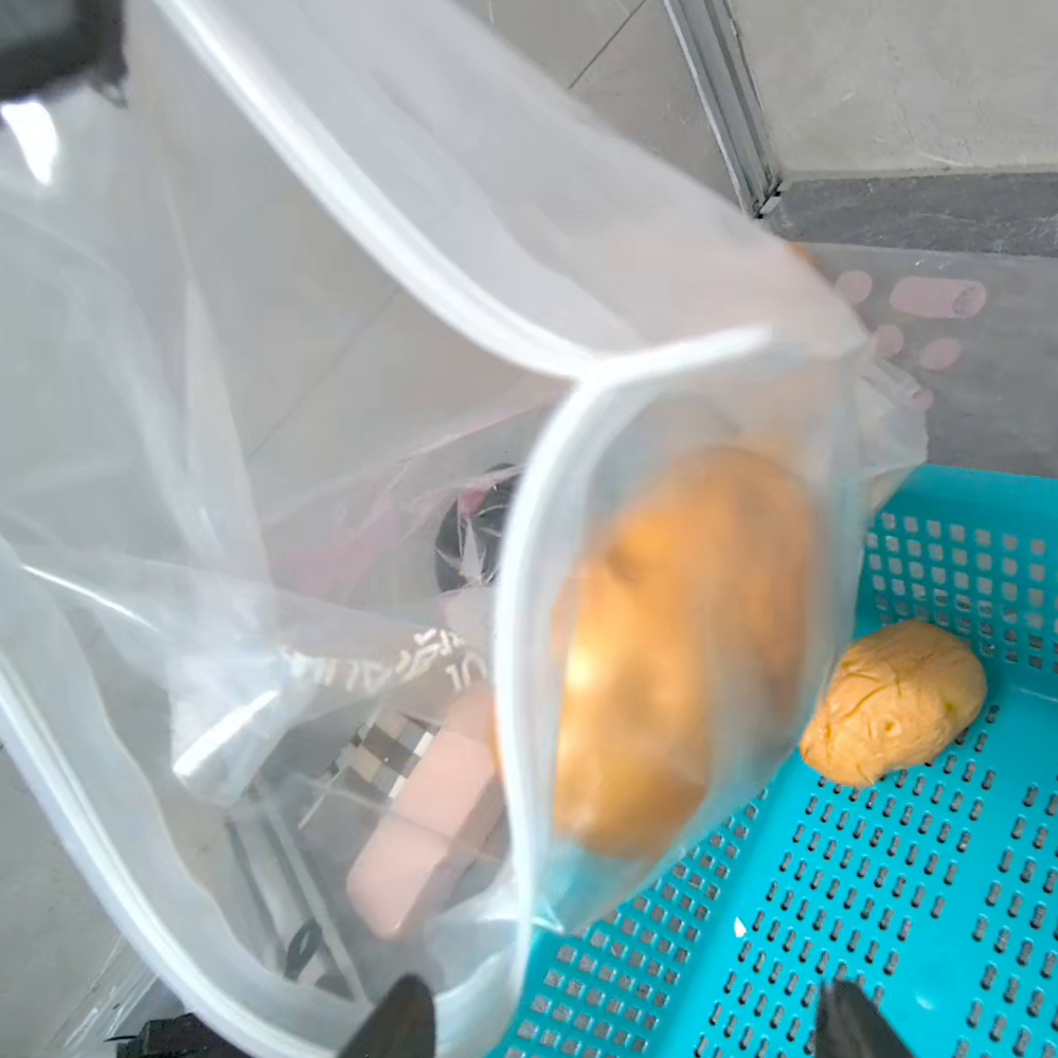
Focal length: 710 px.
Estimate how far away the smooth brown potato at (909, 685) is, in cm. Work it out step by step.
Actual size: about 7.8 cm
Opposite edges: (859, 786), (938, 629)
Size in the image = sqrt((938 - 859)^2 + (786 - 629)^2) = 176 px
Distance from the camera = focal length * actual size / size in the image = 710 * 7.8 / 176 = 31.5 cm
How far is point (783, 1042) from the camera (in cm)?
32.2
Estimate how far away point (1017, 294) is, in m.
0.469
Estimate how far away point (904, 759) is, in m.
0.328
